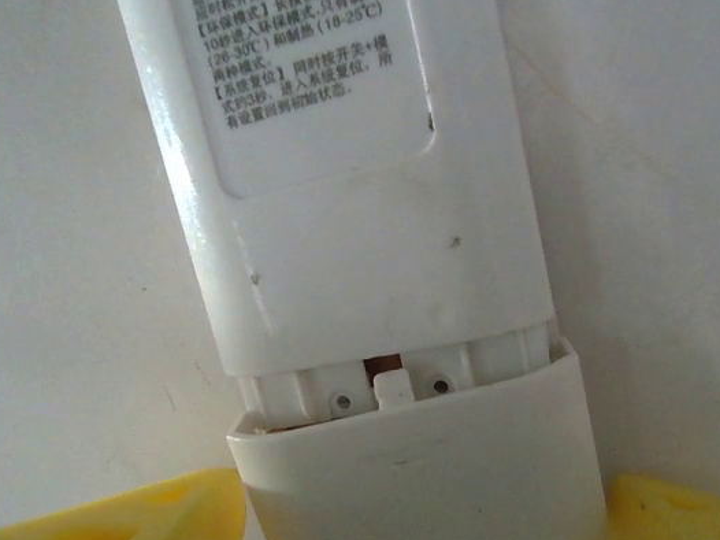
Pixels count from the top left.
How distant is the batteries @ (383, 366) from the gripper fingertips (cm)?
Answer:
Approximately 3 centimetres
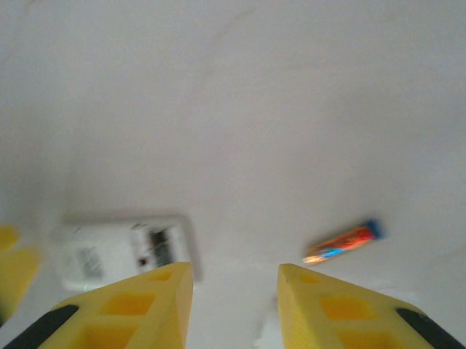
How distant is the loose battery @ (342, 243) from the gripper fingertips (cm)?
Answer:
Approximately 8 centimetres
